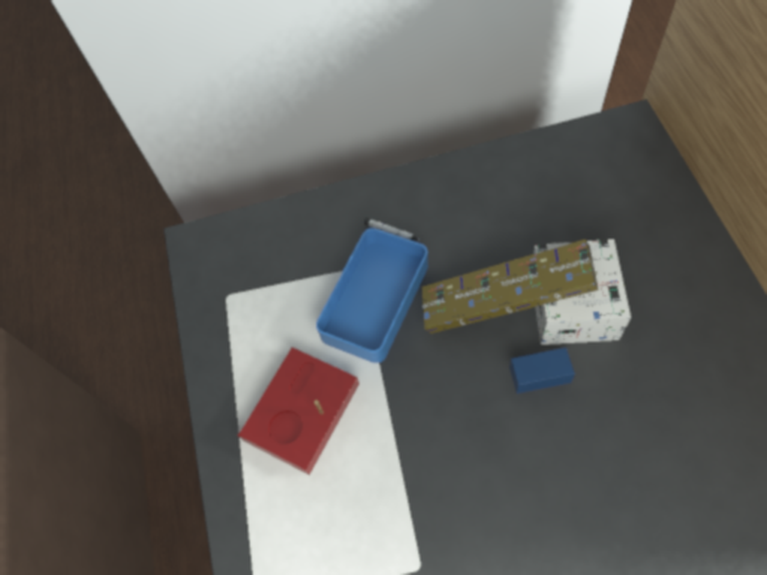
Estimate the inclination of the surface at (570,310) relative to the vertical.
90°.
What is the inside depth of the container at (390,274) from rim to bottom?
4 centimetres.
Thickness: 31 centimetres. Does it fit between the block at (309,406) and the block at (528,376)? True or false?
False.
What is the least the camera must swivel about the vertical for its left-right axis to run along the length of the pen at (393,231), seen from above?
25°.
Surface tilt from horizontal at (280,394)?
0°.
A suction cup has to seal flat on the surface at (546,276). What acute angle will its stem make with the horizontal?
65°.
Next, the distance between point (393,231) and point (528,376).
31 centimetres.
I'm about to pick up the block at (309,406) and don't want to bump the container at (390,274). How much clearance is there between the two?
3 centimetres.
